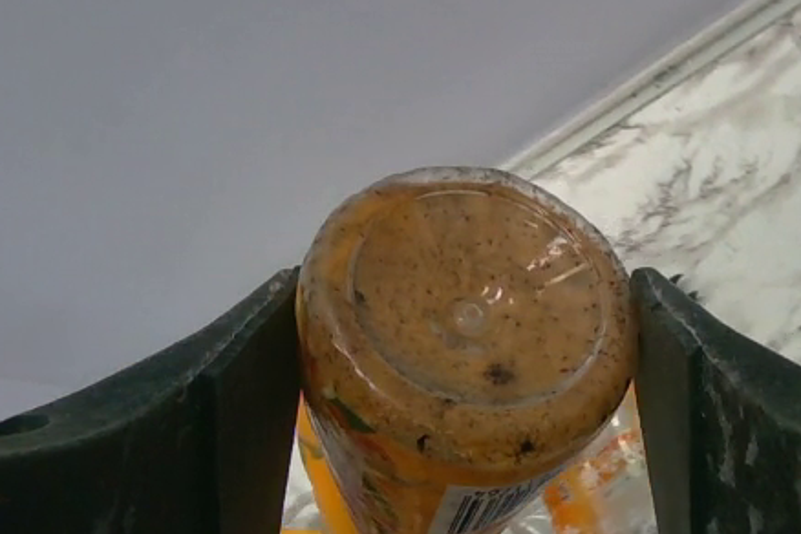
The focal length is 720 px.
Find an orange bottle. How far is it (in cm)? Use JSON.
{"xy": [467, 328], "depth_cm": 11.8}
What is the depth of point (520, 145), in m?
0.717
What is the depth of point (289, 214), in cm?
73.9
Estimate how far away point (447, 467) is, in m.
0.105
